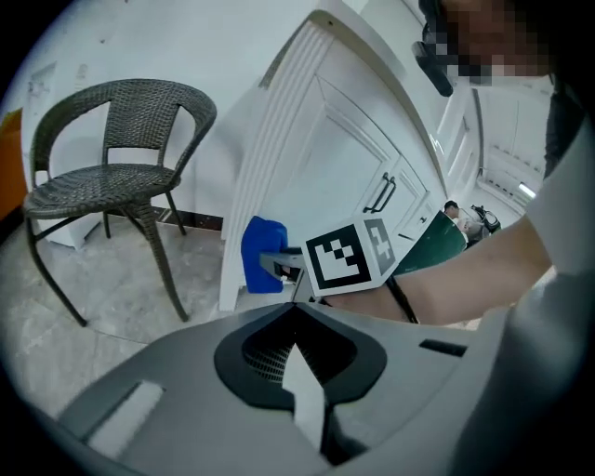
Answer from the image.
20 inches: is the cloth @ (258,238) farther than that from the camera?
no
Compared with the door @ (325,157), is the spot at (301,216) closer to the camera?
no
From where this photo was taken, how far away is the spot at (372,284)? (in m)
0.108
